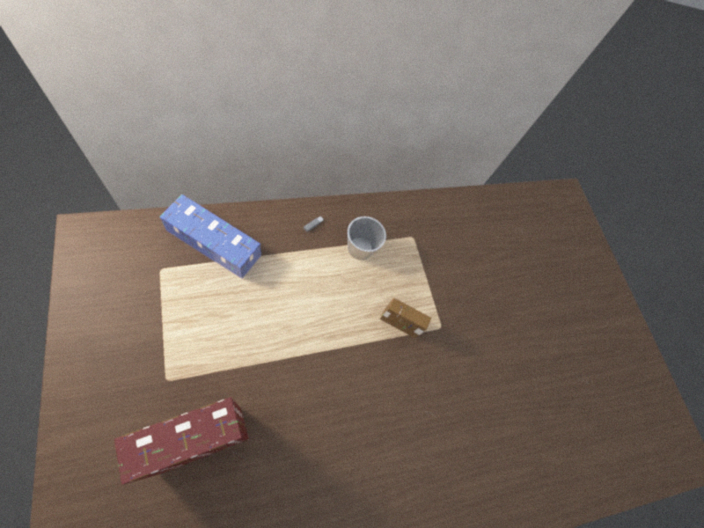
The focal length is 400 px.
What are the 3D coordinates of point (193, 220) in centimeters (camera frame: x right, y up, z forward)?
(-33.4, 9.2, 84.6)

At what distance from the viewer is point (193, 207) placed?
0.86 meters

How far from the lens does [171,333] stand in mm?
807

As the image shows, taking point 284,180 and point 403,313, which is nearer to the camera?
point 403,313

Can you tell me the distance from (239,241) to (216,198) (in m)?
0.62

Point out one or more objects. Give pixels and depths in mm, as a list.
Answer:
- cup [364,238]: 968 mm
- box [405,318]: 828 mm

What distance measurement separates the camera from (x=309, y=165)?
1.32m

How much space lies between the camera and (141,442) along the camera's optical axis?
554 mm

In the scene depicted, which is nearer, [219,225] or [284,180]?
[219,225]

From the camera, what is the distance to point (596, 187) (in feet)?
7.76

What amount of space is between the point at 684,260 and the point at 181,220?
264.0cm

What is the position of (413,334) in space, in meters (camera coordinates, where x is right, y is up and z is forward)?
(0.134, -0.155, 0.882)

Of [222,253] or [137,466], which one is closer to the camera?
[137,466]

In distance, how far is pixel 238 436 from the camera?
22.75 inches

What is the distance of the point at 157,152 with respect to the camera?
44.60 inches

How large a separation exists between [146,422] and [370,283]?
0.52 meters

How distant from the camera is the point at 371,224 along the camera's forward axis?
92.5 cm

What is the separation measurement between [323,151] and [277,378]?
0.75m
